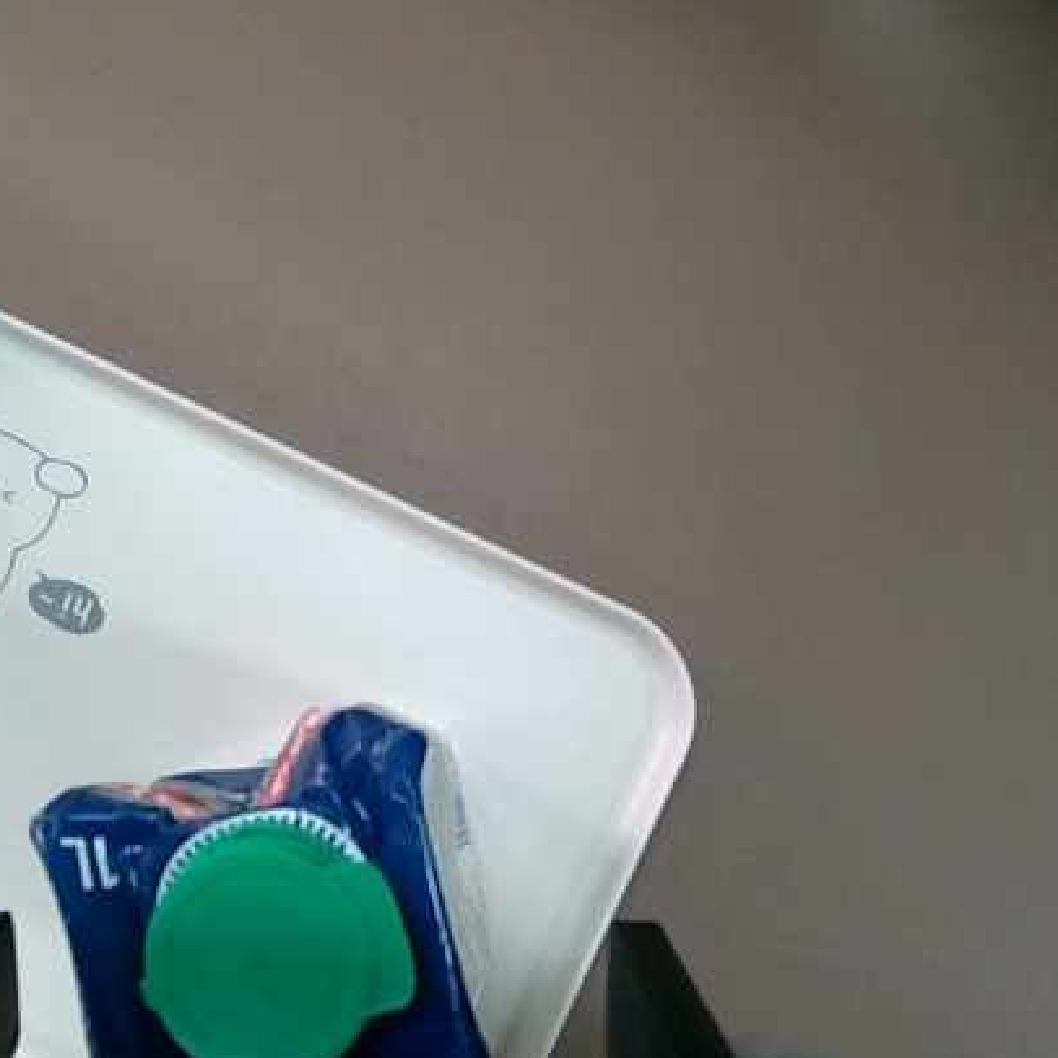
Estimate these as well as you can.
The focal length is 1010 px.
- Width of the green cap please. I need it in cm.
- 3.4 cm
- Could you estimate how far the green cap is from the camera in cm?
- 12.7 cm
